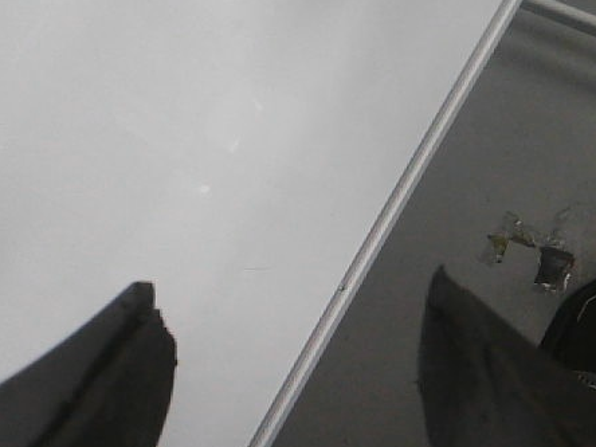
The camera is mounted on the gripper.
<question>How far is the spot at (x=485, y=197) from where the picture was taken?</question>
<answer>1151 millimetres</answer>
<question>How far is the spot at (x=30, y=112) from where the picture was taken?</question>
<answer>284 millimetres</answer>
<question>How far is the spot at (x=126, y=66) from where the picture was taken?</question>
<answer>308 millimetres</answer>
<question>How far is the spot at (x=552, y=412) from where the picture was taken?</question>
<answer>78 millimetres</answer>
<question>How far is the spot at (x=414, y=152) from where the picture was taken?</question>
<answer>458 millimetres</answer>
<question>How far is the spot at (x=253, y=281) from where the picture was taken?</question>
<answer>394 millimetres</answer>
